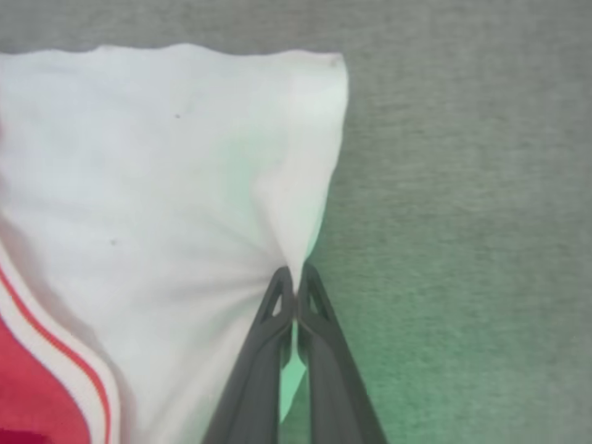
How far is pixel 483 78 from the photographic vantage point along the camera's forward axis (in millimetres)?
129

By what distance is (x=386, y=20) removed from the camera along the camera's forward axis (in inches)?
5.08

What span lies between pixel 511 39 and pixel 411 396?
0.16 m

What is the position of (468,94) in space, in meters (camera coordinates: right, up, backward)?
(0.072, 0.054, -0.128)

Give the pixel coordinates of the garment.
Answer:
[139, 185]

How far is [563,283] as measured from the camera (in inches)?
4.95

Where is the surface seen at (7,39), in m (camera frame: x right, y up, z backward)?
(-0.142, 0.090, -0.137)

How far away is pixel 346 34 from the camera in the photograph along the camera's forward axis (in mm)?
129

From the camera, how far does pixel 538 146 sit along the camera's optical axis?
5.06 inches

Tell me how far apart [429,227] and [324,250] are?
0.04 meters

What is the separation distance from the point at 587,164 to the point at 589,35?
0.06m

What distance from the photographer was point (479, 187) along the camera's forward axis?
0.13 m

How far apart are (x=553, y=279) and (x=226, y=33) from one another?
175mm

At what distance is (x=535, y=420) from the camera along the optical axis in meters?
0.13

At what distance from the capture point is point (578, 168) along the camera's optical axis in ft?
0.42
